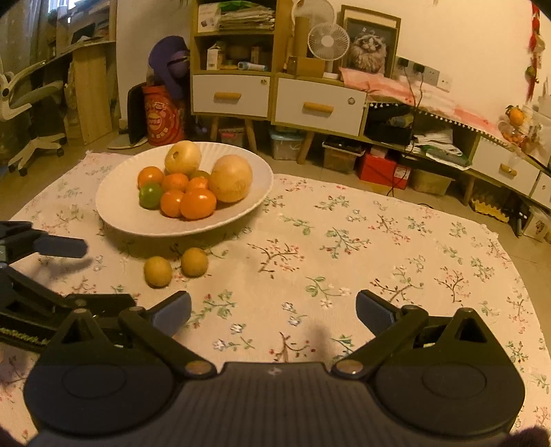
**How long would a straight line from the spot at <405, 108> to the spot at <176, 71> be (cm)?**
around 103.6 cm

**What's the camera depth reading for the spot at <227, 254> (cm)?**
around 24.1 cm

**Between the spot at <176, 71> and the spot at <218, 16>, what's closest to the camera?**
the spot at <218, 16>

